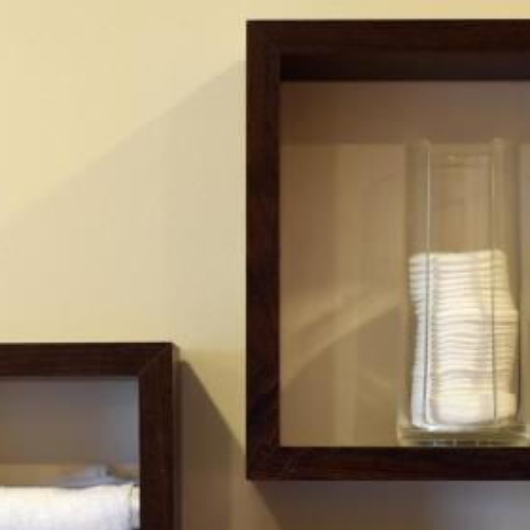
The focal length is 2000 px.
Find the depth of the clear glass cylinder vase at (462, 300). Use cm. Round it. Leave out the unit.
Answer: 111
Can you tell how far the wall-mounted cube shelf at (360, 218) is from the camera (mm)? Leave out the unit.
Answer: 1177
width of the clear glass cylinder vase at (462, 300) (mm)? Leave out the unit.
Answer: 63
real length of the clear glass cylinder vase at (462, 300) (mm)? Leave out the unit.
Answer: 167
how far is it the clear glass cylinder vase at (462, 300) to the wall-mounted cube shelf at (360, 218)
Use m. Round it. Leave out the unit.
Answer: 0.10
